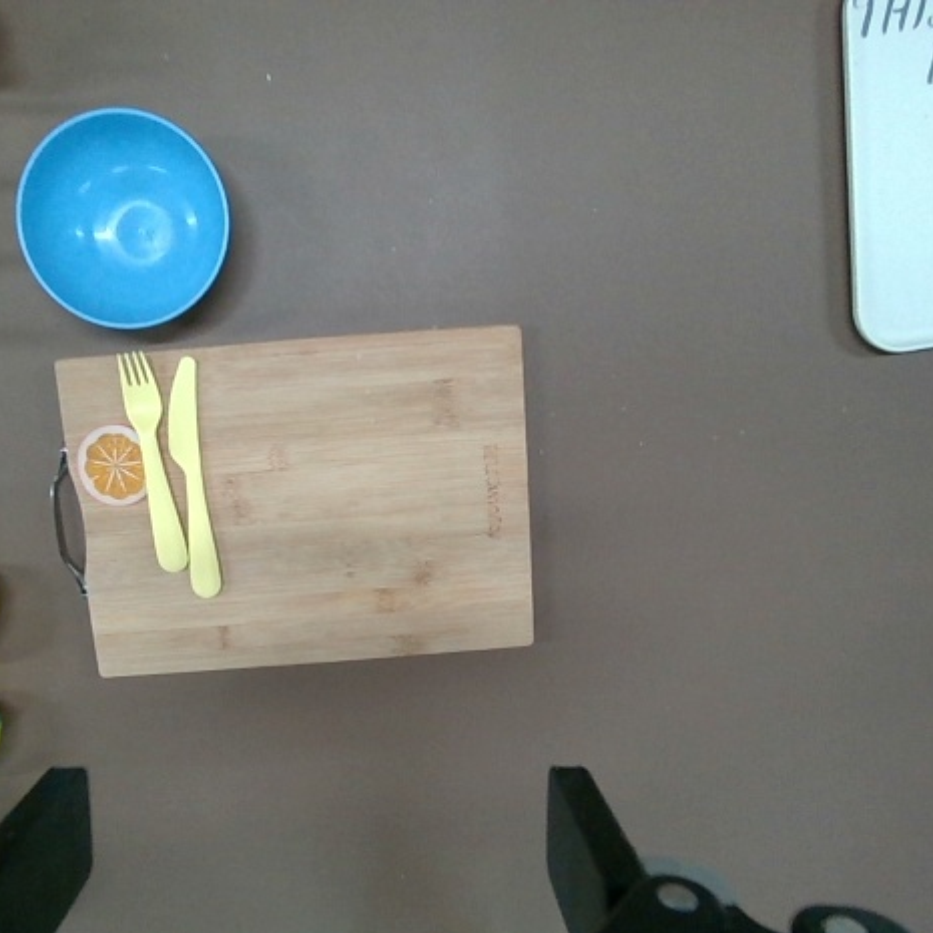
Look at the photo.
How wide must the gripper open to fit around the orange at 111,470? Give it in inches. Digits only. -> 1.9
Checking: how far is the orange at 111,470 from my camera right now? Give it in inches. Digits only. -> 21.7
